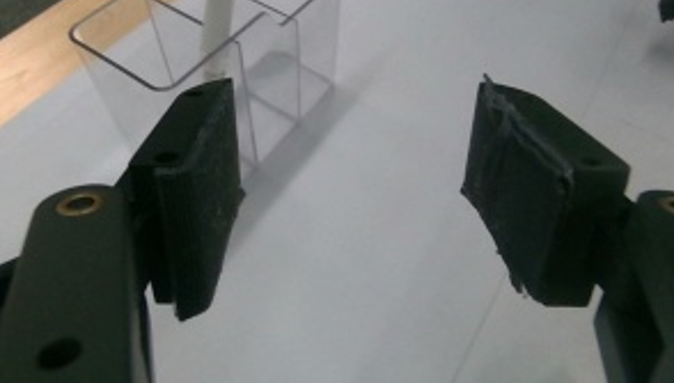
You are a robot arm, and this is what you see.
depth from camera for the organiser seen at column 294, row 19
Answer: 23.6 cm
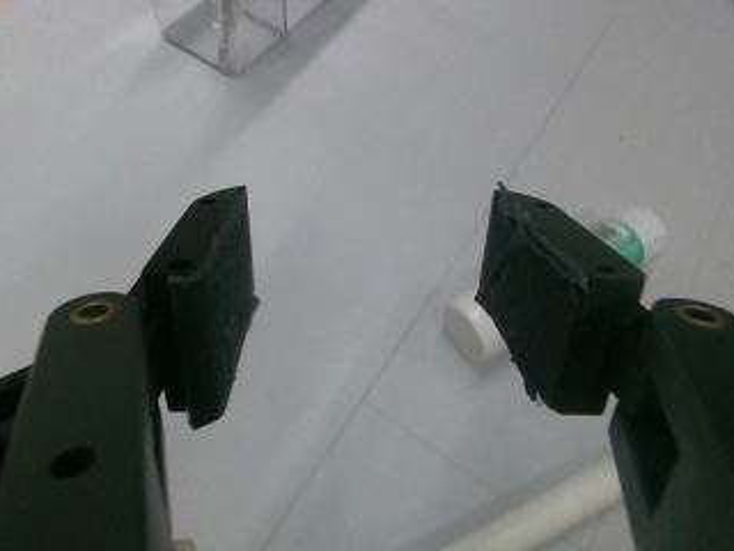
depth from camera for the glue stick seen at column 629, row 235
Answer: 20.5 cm
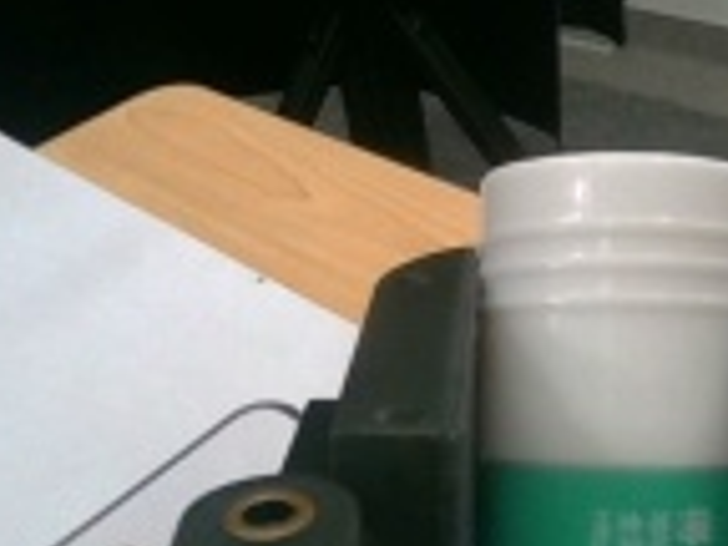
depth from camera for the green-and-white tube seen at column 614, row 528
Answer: 7.5 cm
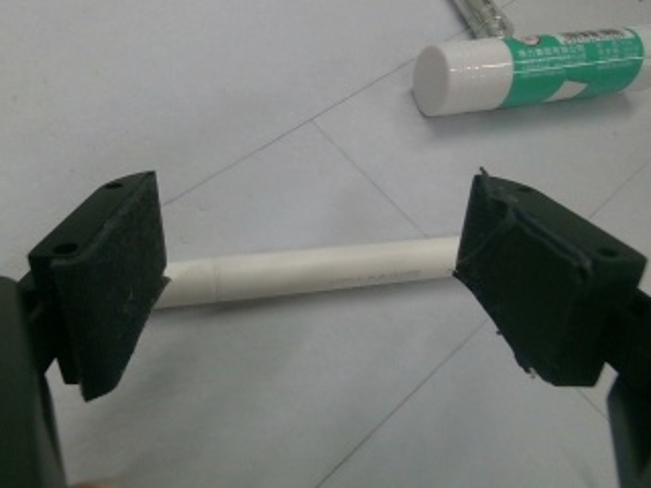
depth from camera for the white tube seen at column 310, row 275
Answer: 13.2 cm
